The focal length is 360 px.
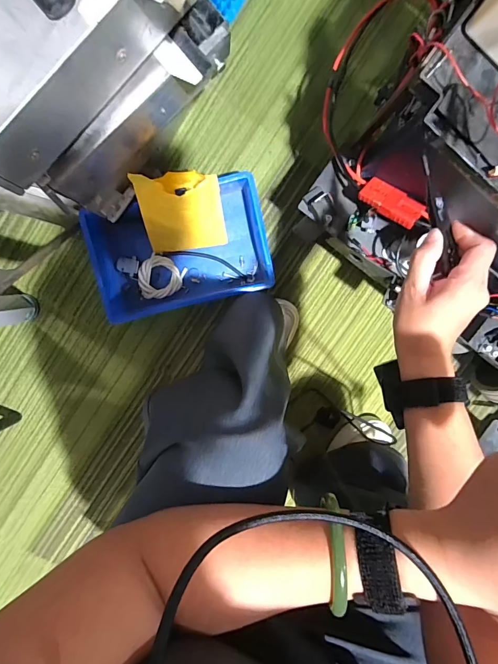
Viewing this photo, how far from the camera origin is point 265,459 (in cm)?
26.3

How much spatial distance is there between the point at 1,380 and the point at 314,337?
65.1cm

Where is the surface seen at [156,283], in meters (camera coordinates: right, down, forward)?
(-0.178, -0.094, 0.692)

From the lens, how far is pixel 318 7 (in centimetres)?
65.0

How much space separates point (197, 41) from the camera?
0.381 m

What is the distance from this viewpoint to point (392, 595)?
20.0cm

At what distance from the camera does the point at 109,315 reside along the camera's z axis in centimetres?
62.7

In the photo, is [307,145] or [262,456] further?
[307,145]

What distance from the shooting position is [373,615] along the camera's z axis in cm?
36.1

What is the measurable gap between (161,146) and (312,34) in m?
0.352

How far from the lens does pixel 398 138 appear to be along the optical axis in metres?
0.453

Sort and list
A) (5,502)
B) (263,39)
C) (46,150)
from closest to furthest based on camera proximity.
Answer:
(46,150)
(263,39)
(5,502)

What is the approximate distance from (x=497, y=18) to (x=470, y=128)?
0.257 feet

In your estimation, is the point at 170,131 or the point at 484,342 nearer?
the point at 484,342

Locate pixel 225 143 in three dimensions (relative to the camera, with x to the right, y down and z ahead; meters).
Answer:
(-0.045, -0.358, 0.675)

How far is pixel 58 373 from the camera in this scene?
73.0 cm

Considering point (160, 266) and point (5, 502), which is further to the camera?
point (5, 502)

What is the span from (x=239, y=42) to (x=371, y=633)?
895 mm

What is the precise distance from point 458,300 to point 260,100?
576 millimetres

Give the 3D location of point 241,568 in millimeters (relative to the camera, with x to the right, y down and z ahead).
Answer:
(-4, 139, 211)

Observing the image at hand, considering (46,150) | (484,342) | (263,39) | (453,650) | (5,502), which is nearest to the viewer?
(453,650)

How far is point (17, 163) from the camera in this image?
1.033ft

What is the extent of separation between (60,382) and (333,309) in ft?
1.906
